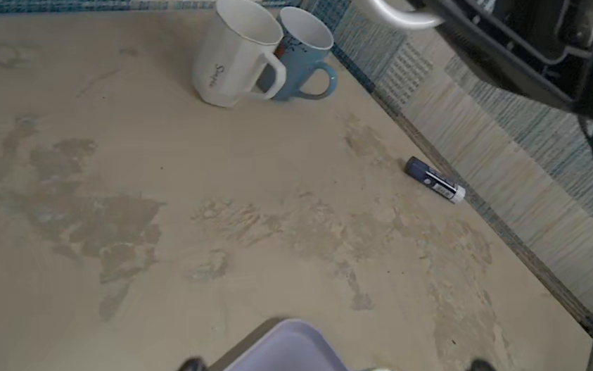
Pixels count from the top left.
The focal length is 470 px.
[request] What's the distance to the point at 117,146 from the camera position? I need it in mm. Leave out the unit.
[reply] 492
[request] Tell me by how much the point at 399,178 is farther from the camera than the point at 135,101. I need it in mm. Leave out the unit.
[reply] 148
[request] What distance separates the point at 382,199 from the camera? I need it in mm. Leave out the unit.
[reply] 641
